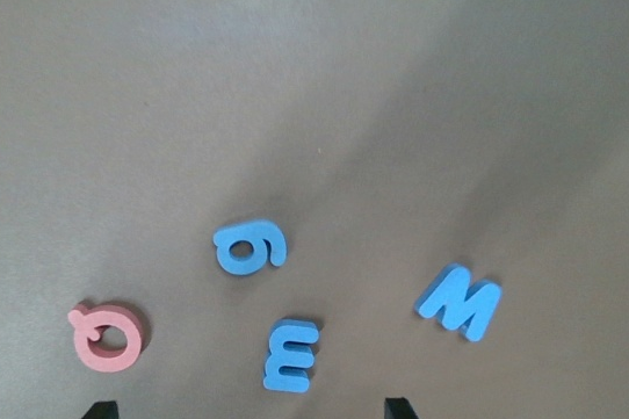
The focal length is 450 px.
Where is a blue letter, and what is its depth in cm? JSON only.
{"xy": [463, 309], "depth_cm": 22.7}
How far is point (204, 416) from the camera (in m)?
0.237
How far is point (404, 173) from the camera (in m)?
0.216
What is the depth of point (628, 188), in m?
0.227
